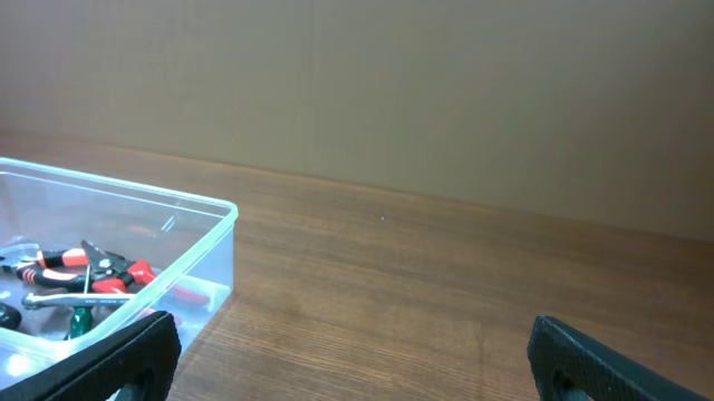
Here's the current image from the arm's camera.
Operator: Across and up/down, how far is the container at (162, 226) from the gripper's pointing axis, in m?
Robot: 0.199 metres left / 0.109 metres down
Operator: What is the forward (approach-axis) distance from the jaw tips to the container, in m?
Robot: 0.253 metres
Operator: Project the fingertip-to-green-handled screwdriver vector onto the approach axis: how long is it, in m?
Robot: 0.157 metres
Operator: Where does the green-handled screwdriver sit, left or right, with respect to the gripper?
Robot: Left
